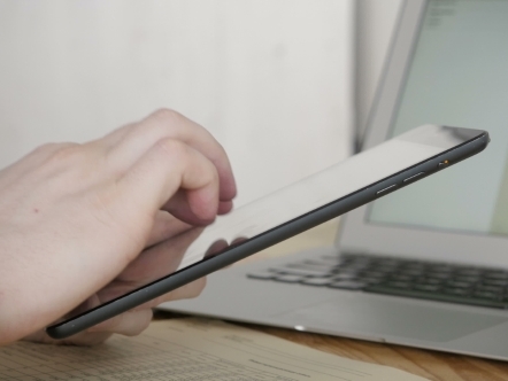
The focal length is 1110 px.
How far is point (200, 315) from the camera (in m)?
0.554
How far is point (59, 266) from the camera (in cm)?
42.8
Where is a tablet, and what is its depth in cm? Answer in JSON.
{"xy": [301, 211], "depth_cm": 44.5}
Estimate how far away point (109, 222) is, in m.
0.443
